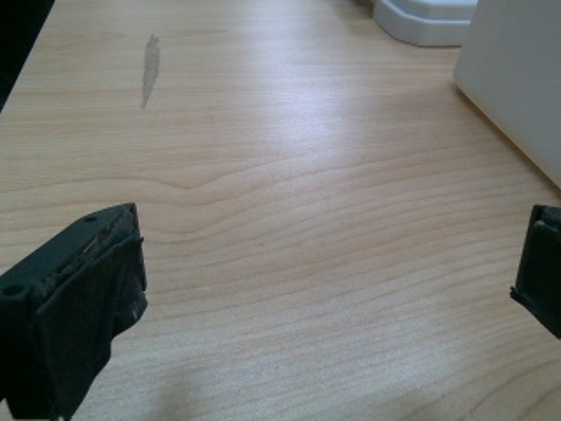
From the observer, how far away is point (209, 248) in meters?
0.142

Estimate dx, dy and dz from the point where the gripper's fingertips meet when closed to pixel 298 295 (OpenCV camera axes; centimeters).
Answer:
(-0.7, 2.3, 1.8)

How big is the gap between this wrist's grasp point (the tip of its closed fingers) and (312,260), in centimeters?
3.1

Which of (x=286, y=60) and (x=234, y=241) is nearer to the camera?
(x=234, y=241)

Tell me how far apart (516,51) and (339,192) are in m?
0.116

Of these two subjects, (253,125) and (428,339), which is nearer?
(428,339)

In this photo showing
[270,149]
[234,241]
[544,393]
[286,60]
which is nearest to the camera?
[544,393]

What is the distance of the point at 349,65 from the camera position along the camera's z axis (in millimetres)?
254

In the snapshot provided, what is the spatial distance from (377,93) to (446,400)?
17.6cm

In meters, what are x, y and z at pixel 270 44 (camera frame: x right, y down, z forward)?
(-0.007, -0.118, 0.269)

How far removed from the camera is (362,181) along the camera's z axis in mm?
173

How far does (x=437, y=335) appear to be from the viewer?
0.122m

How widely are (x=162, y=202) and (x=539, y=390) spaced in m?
0.146

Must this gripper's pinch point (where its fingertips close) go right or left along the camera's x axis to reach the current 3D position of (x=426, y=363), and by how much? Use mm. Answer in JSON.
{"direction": "right", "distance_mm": 32}

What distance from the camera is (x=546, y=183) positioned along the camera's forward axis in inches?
7.07

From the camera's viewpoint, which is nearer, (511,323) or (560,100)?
(511,323)

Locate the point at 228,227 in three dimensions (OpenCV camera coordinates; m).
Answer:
(-0.020, 0.007, 0.150)

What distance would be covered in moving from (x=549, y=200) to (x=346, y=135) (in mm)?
100

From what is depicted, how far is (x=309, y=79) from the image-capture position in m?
0.237

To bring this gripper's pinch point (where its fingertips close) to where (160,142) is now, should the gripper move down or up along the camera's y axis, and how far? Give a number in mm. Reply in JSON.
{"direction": "up", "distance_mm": 39}

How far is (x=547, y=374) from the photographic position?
0.114 m

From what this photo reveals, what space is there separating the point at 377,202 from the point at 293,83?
0.351 feet

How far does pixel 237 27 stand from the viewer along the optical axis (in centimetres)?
28.7

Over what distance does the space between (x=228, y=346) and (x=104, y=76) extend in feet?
0.608

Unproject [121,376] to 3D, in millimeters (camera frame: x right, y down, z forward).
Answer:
(-45, 47, 108)

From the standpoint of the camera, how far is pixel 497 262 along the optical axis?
0.145 metres

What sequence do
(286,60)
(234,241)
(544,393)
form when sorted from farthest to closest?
(286,60) > (234,241) > (544,393)
